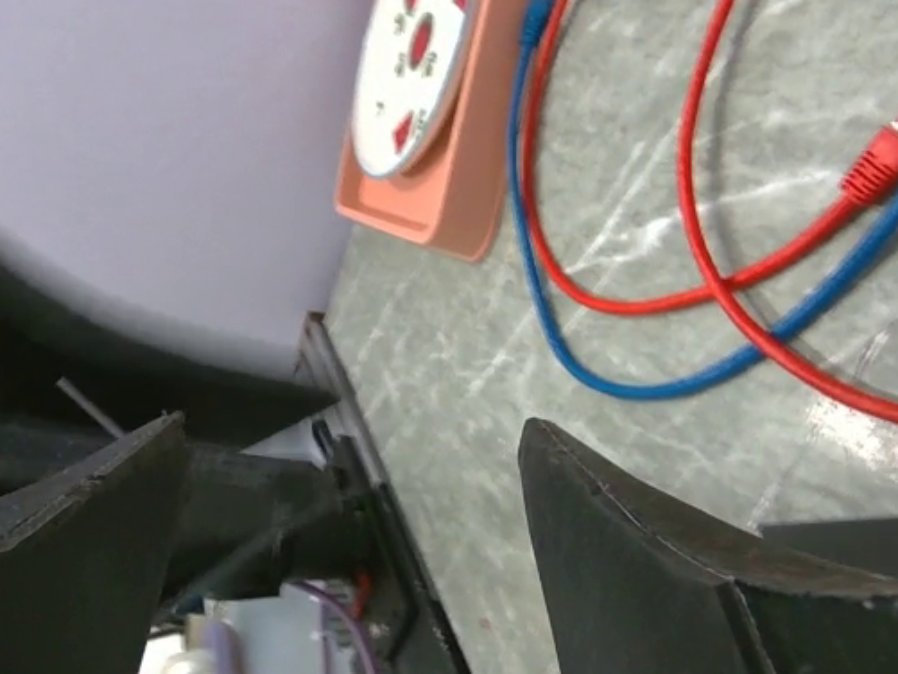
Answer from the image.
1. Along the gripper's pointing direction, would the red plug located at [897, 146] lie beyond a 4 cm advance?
Yes.
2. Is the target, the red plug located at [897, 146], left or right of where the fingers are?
right
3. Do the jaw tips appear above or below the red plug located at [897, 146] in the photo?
Below.
